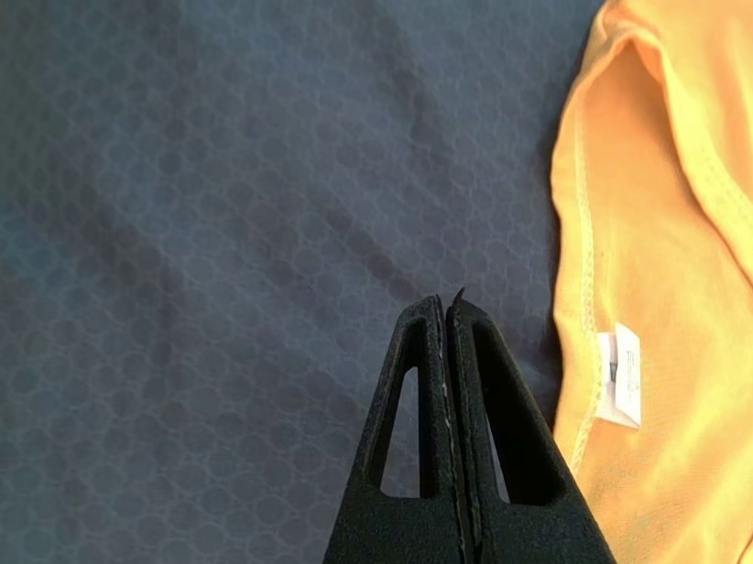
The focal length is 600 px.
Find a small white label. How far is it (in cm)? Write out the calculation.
Location: (620, 396)
Opposite edges: (619, 324), (619, 423)
Apparent size = 423 − 324 = 99 px
True size ≈ 2.7 cm
Distance from the camera = focal length × true size ÷ apparent size = 600 × 2.7 ÷ 99 = 16.4 cm
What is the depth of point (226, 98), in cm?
16.1
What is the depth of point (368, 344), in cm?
15.7
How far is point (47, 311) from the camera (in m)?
0.150
